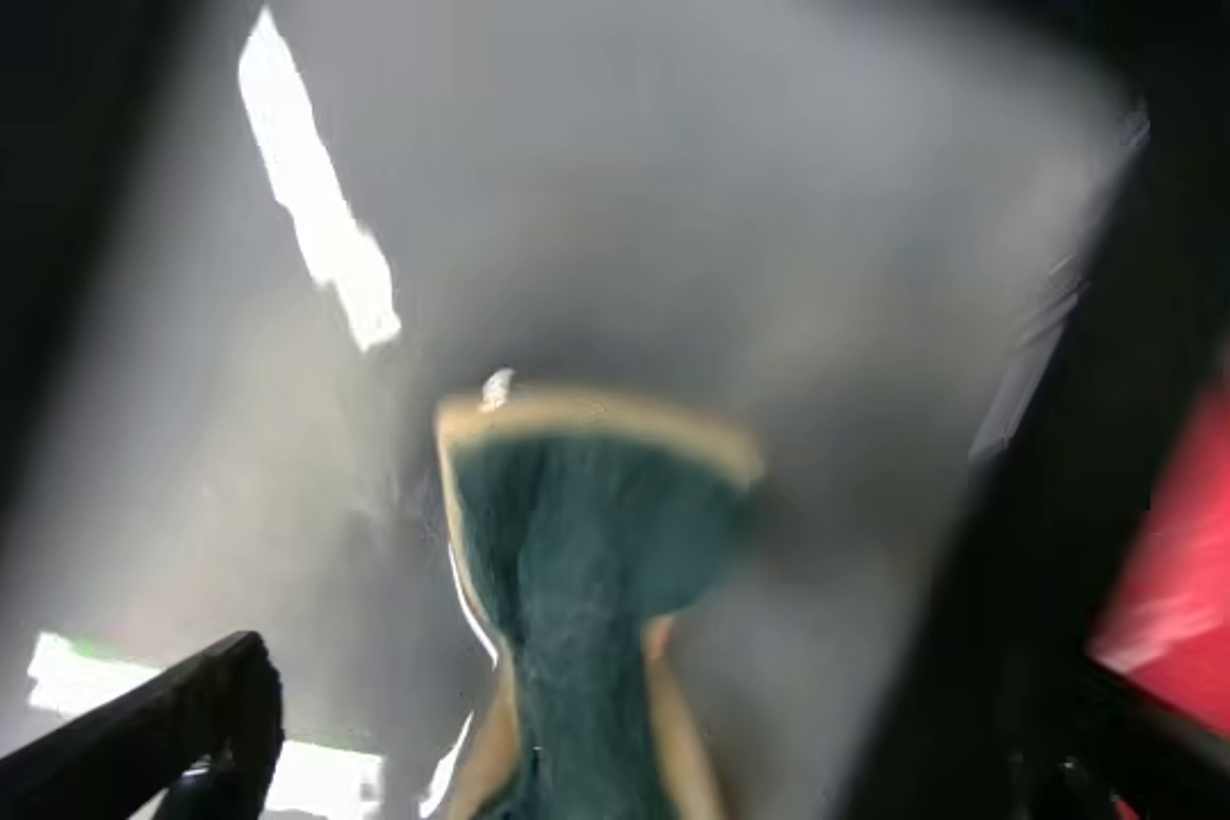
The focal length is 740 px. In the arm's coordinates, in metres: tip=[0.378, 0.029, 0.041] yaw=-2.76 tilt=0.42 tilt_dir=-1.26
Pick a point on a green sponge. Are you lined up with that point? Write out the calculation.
Green sponge: pixel (584, 570)
Going straight down, the gripper lands at: (631, 634)
Gap right in the picture ≈ -0.007 m
Gap up in the picture ≈ 0.009 m
Picture right, in the arm's axes = (cos(yaw), sin(yaw)) = (cos(-2.76), sin(-2.76)) = (-0.928, -0.372)
Picture up, in the arm's axes = (-sin(yaw), cos(yaw)) = (0.372, -0.928)
Move = gap right × picture right + gap up × picture up = -0.007 × (-0.928, -0.372) + 0.009 × (0.372, -0.928) = (0.010, -0.006) m
Goal = tip + move = (0.378, 0.029) + (0.010, -0.006) = (0.388, 0.023) m
Distance to move = √(0.010² + (-0.006)²) = 0.012 m
Lined up (within 0.02 m)? 0.012 < 0.02, so yes
